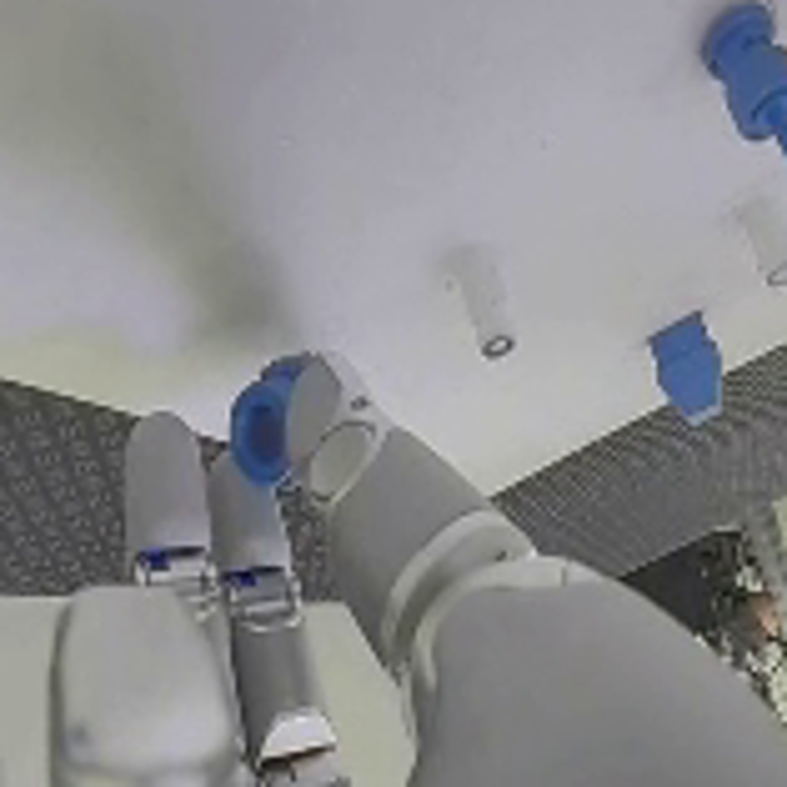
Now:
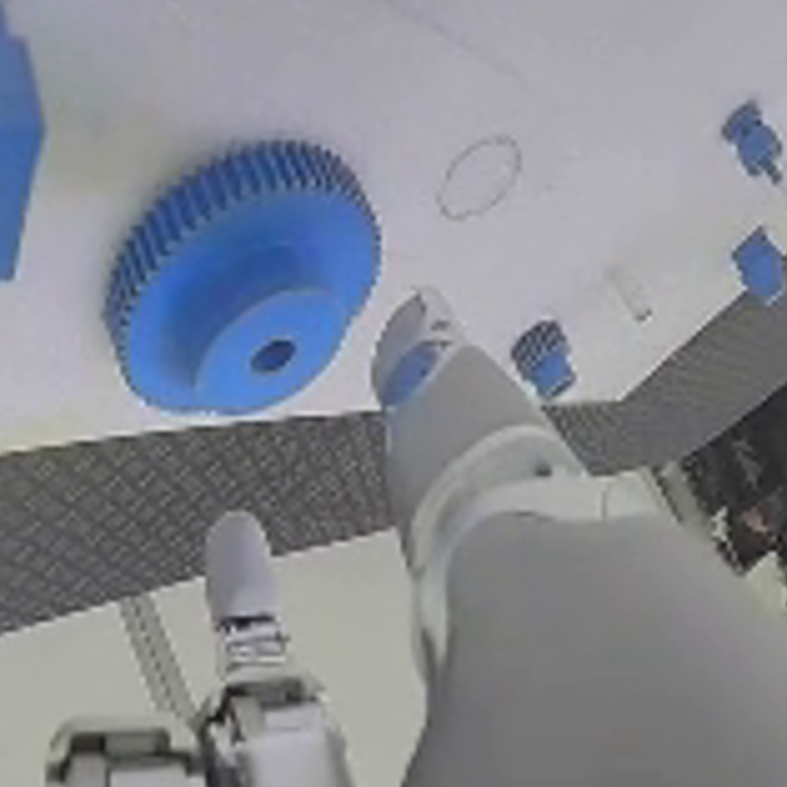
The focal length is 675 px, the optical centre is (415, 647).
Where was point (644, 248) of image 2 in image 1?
[532, 239]
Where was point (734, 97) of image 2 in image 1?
out of view
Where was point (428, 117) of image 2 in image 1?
out of view
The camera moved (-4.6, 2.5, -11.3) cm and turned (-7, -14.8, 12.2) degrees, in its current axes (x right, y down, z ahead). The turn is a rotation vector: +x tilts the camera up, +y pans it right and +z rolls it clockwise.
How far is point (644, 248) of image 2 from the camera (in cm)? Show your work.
In image 1: (532, 239)
Lens distortion: too large to triangulate
Depth ≈ 23.7 cm
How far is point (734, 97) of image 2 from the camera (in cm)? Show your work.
In image 1: out of view, so can't triangulate
Depth ≈ 17.1 cm
